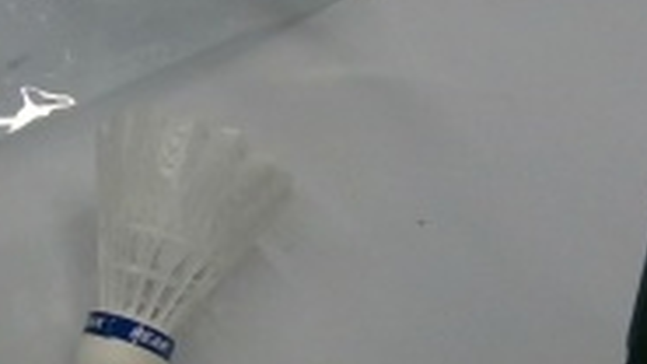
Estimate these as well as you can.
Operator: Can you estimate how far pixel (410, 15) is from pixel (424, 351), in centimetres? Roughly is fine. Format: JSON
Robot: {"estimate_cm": 17}
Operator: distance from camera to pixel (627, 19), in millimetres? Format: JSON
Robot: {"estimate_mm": 365}
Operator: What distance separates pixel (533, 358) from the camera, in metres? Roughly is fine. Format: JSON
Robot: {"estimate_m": 0.24}
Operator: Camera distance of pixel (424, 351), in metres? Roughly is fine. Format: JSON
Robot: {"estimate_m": 0.24}
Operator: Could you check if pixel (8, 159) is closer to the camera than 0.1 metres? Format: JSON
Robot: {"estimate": false}
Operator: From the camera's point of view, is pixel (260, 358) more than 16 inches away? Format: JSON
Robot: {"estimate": false}
